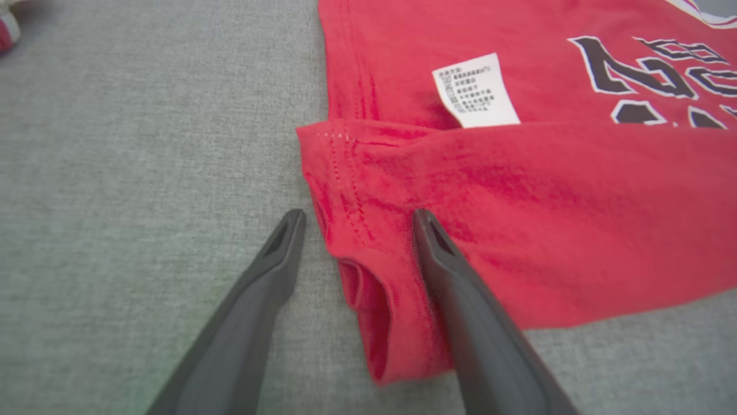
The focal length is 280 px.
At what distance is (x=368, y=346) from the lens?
3.19 inches

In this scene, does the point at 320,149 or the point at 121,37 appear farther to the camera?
the point at 121,37

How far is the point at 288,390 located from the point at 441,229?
2.53 inches

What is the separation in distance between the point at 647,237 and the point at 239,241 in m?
0.149

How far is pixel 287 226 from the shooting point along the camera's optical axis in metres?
0.090

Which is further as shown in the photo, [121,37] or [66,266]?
[121,37]

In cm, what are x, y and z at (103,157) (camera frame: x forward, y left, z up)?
(10.0, 9.6, 1.5)

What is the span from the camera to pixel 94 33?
0.131 m

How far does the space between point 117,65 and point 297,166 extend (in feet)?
0.321

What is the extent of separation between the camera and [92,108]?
10.9cm

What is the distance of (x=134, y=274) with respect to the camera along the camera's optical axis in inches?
3.33

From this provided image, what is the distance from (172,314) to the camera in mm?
81

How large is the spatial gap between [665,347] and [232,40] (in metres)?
0.220

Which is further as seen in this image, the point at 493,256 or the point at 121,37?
the point at 121,37

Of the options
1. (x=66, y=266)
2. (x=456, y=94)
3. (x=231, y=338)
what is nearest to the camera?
(x=231, y=338)

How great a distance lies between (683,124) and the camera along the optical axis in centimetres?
13.8

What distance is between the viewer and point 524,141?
0.107 meters

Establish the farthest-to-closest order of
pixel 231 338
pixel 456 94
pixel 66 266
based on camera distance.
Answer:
pixel 456 94 > pixel 66 266 > pixel 231 338

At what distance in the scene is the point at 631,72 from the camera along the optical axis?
15.9 centimetres

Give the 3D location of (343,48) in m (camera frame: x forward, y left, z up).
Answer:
(0.136, 0.011, 0.073)

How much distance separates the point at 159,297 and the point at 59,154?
0.231ft

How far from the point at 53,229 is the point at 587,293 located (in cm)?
17.9

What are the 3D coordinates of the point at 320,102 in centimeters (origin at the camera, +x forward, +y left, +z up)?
(12.3, 2.0, 4.2)
